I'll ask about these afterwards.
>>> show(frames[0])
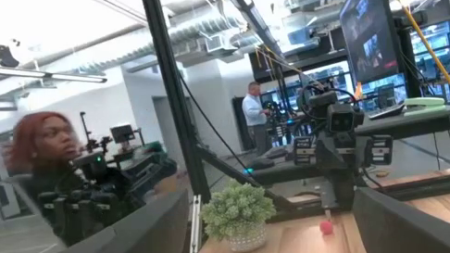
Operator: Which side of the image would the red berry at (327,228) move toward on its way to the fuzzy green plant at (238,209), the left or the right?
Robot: left
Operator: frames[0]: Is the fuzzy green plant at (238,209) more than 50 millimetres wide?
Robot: Yes.
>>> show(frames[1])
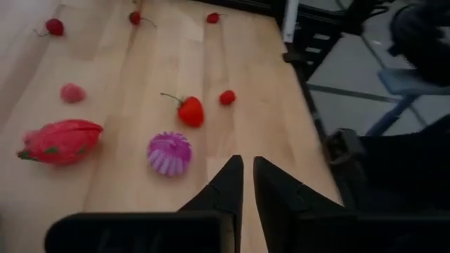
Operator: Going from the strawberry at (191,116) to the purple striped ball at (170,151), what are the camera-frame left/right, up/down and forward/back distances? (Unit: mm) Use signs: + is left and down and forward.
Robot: 19, 46, -51
